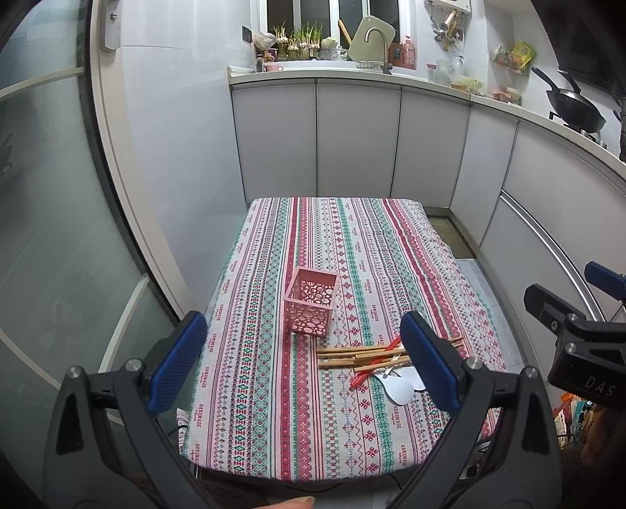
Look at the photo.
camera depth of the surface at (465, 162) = 39.5 in
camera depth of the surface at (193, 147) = 26.2 in
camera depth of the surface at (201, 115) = 26.6 in
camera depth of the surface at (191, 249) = 27.7 in
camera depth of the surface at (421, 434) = 9.7 in
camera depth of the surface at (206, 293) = 31.7 in
